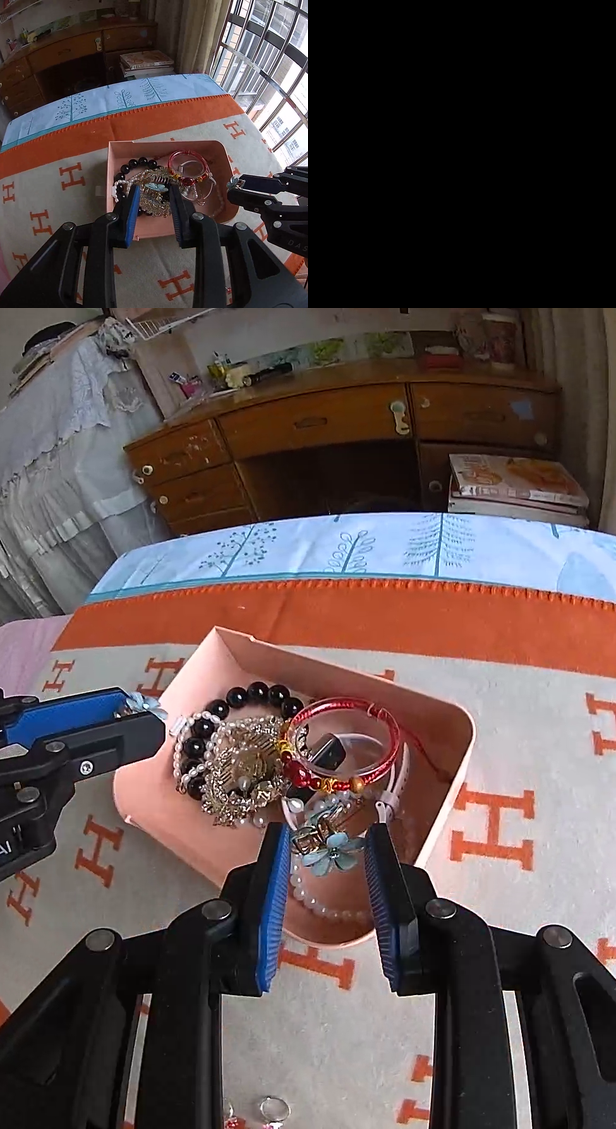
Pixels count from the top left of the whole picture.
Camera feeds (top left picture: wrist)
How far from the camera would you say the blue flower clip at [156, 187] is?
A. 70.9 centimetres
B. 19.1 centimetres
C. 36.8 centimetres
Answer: B
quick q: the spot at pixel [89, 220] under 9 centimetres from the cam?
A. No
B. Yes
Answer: A
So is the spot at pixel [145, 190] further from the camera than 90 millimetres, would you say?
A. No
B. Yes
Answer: B
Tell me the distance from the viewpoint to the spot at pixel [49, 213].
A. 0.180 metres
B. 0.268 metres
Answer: A
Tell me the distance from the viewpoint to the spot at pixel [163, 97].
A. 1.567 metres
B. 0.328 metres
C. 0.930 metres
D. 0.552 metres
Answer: B
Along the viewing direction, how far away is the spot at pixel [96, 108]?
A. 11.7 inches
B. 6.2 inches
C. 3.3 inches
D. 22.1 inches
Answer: A
